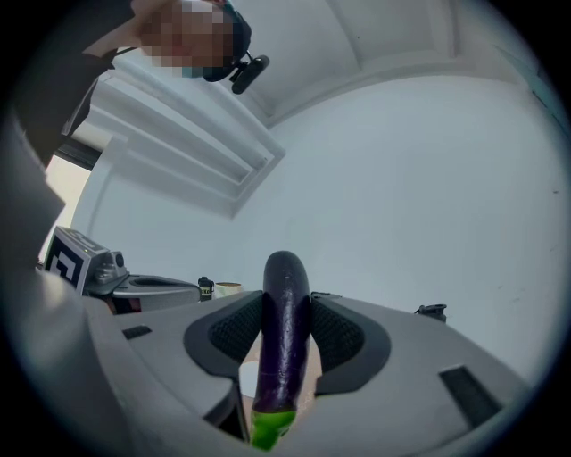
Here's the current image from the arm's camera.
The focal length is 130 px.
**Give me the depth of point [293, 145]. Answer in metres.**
0.871 m

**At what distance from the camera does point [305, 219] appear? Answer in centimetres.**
69.1 cm

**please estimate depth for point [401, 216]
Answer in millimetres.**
444 mm

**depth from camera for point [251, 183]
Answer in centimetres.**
102.6 cm

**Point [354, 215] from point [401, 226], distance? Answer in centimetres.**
20.3 cm

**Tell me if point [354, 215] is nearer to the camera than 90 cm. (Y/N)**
Y

